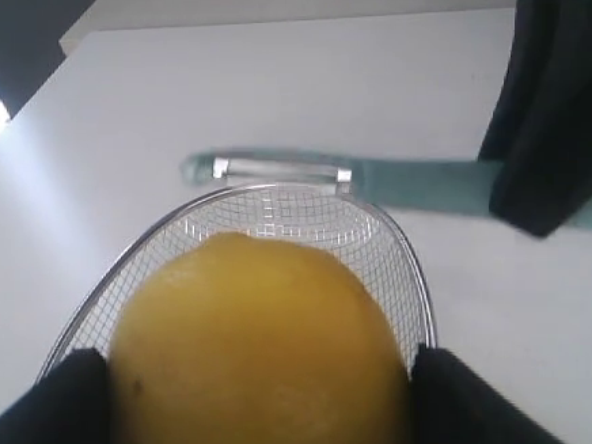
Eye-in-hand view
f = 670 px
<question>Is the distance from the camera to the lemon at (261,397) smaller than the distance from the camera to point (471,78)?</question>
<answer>yes</answer>
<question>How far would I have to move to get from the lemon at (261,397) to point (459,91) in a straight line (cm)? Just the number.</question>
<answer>55.8</answer>
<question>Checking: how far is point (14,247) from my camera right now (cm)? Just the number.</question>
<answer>55.2</answer>
